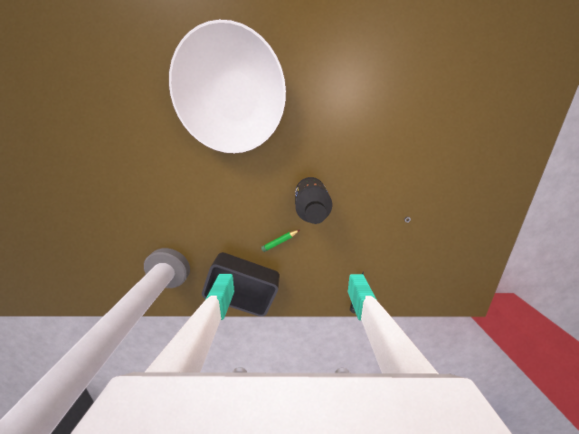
Operator: What distance lies between the tray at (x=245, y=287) and the tips of the gripper? Answer in a sentence.
Robot: The gap between the jaw tips and the tray is about 14.8 inches.
Operator: Which is closer to the gripper's jaws: the bottle, or the bowl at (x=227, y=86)? Answer in a sentence.
Robot: Considering the bottle and the bowl, the one nearest the gripper tips turns out to be the bottle.
Operator: The gripper must shift which way to line up with the marker at (x=279, y=240), left or right? Answer in a sentence.
Robot: Aligning the TCP with the marker at (x=279, y=240) requires a shift to the left.
Operator: In which direction and by how much should the end effector translate sideways to align with the spot at (x=229, y=12)? Answer in a sentence.
Robot: The side-to-side move that centers the gripper on the spot at (x=229, y=12) is 3.5 inches left.
Operator: Does the spot at (x=189, y=114) lie closer than 6 inches to the tips of the claw?
Robot: no
Operator: How far forward of the tool tip is the marker at (x=279, y=240), along the tool axis? Answer in a sentence.
Robot: The axial distance from the jaws to the marker at (x=279, y=240) is 10.7 inches.
Operator: Determine if the spot at (x=406, y=124) is positioned left of the end effector.
Robot: no
